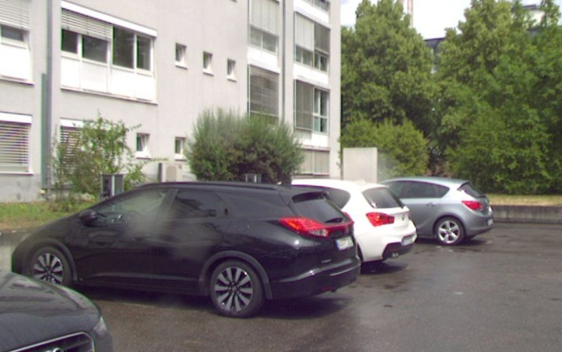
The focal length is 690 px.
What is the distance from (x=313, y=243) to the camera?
7536 mm

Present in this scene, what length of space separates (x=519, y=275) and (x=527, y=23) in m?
22.2

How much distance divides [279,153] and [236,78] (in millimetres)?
8513

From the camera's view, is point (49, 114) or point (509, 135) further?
point (509, 135)

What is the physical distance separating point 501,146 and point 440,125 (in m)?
16.4

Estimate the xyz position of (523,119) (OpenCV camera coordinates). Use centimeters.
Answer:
(992, -225, 2752)

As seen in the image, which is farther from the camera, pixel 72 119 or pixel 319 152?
pixel 319 152

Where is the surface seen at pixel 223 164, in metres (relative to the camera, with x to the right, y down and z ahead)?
(-1.47, -0.27, 18.08)

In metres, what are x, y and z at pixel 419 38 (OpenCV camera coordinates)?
(9.53, -9.11, 46.52)

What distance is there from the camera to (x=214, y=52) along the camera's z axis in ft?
83.3

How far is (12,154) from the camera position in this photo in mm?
17210

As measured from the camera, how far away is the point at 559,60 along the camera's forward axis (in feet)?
86.8

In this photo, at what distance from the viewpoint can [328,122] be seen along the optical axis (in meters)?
35.5

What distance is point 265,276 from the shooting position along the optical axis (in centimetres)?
718

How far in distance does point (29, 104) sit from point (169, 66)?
20.3ft

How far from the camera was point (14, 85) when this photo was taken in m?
17.1

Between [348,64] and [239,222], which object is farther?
[348,64]

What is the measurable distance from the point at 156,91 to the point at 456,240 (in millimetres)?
11518

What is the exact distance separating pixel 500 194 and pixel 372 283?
63.2 feet

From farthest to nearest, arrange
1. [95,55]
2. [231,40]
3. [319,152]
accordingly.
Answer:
[319,152], [231,40], [95,55]

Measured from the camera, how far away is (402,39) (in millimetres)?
46622

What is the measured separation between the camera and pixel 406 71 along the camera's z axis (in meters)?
44.4

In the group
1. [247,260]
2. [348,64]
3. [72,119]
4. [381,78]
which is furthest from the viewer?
[348,64]
